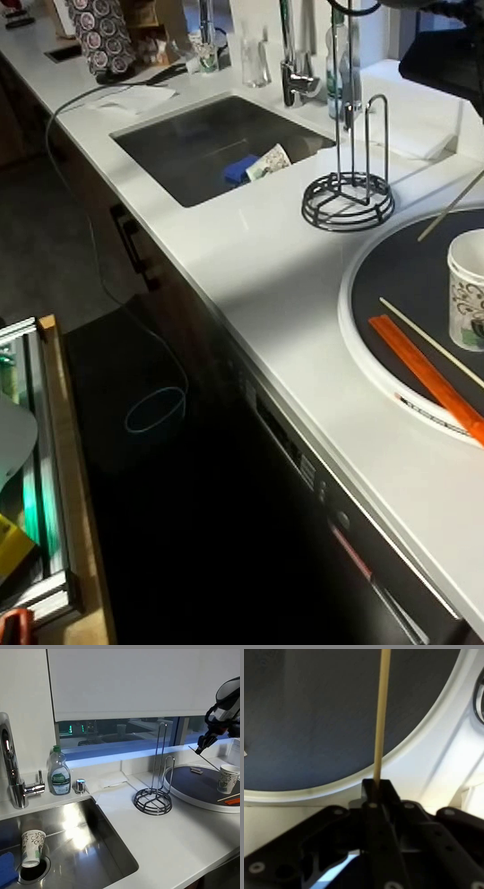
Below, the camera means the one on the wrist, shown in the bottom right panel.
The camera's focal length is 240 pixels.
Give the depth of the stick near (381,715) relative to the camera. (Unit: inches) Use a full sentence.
Relative to the camera, the stick near (381,715) sits at a depth of 6.1 in.
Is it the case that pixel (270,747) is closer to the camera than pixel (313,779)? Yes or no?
yes
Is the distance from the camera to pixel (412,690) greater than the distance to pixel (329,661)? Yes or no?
yes
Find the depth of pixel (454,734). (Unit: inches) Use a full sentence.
Along the camera's viewing axis, pixel (454,734) is 15.3 in out.
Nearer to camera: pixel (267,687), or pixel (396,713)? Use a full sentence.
Weighing pixel (267,687) against pixel (396,713) for camera distance, the nearer is pixel (267,687).
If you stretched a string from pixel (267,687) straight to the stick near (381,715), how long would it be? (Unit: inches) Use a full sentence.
Going straight from pixel (267,687) to the stick near (381,715) covers 6.9 in.
